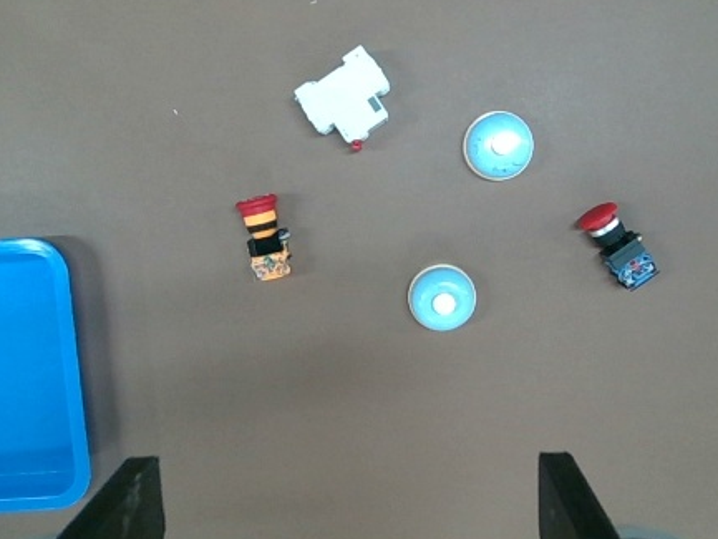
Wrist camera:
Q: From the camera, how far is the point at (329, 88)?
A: 56.5 centimeters
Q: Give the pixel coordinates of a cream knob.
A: I can't see the cream knob here.
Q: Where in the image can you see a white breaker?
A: (344, 98)
